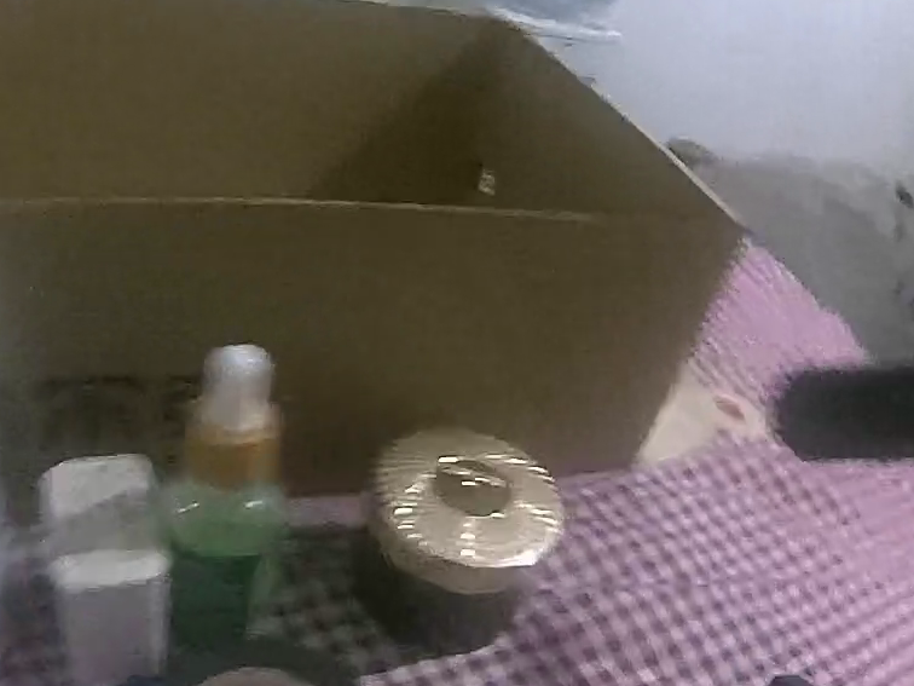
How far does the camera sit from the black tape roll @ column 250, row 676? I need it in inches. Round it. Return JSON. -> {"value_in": 9}
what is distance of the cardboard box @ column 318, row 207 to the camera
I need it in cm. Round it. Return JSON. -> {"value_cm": 21}
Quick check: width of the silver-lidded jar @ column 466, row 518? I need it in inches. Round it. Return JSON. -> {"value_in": 2}
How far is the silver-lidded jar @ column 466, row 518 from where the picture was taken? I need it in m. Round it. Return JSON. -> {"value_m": 0.25}
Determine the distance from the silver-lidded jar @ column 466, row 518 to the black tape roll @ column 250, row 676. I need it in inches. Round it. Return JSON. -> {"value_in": 3}
